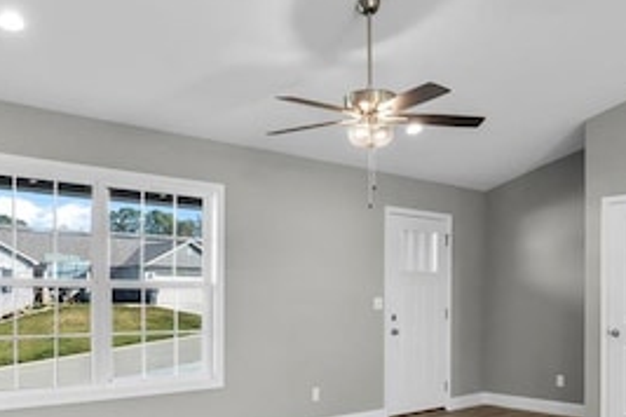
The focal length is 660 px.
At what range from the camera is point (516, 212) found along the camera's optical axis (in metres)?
7.91

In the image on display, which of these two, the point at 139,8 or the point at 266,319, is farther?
the point at 266,319

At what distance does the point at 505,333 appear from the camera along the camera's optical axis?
25.7 ft

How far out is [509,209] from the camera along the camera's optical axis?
799 centimetres

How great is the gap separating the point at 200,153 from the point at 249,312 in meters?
1.43

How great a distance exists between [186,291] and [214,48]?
208cm

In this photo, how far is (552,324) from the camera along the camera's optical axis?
24.2 ft

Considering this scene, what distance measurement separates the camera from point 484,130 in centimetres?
626

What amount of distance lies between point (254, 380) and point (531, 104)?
3429mm

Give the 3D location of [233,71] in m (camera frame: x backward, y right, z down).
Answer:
(-4.72, -0.54, -0.91)

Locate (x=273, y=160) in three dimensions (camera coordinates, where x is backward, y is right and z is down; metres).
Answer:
(-6.13, -0.35, -0.40)

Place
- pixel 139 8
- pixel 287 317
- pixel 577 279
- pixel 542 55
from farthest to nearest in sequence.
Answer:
1. pixel 577 279
2. pixel 287 317
3. pixel 542 55
4. pixel 139 8

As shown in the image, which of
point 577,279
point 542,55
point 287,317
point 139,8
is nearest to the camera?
point 139,8

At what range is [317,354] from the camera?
6.23m

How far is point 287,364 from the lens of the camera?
5.97 meters

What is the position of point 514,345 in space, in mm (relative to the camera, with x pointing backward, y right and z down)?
(-7706, 2422, 1662)

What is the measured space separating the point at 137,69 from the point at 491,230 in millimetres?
5099

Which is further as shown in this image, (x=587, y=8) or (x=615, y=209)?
(x=615, y=209)

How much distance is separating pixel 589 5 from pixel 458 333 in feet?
13.8

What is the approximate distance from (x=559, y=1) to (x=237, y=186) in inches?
113

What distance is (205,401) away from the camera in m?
5.37

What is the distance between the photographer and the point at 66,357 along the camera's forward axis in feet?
15.8
